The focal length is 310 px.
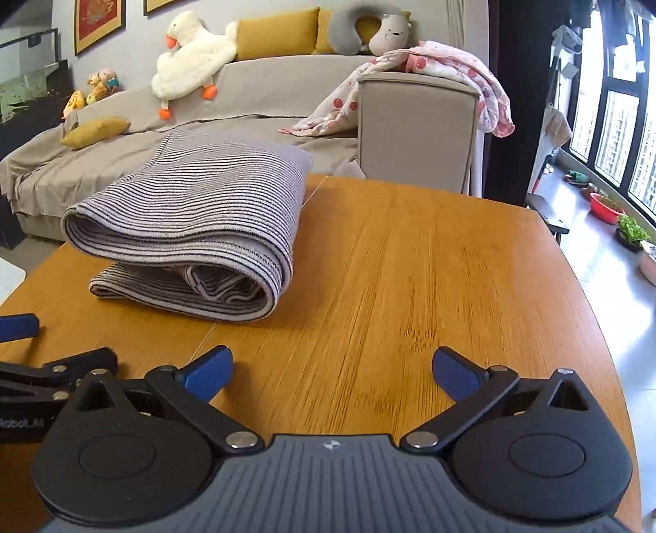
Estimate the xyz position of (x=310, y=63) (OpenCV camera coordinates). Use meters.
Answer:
(-0.083, -0.862, 1.002)

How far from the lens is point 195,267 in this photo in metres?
0.15

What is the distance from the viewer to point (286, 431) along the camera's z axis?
125 millimetres

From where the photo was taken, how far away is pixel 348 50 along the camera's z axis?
3.091 ft

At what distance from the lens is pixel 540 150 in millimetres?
1102

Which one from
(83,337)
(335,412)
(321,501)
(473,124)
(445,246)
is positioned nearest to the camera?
(321,501)

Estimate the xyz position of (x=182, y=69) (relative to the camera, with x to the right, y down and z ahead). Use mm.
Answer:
(-712, -1002, 1077)

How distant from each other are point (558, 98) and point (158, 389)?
403.0cm

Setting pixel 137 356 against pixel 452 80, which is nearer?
pixel 137 356

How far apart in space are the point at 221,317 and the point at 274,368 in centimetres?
4.6

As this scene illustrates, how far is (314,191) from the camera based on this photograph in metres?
0.32

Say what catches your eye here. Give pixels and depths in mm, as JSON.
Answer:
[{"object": "pink spotted blanket", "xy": [463, 67], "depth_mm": 532}, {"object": "grey-covered sofa", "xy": [286, 82], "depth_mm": 1056}, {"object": "white plush goose", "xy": [192, 57], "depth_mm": 1077}, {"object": "garment", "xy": [192, 242], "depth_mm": 152}]

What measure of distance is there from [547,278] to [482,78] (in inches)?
23.60

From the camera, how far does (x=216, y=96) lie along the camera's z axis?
3.719ft

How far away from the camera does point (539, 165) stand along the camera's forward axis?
1.15 metres

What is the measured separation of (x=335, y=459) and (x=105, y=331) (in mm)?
192

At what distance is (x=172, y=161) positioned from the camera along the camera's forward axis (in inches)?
8.88

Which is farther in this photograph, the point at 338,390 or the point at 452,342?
the point at 452,342
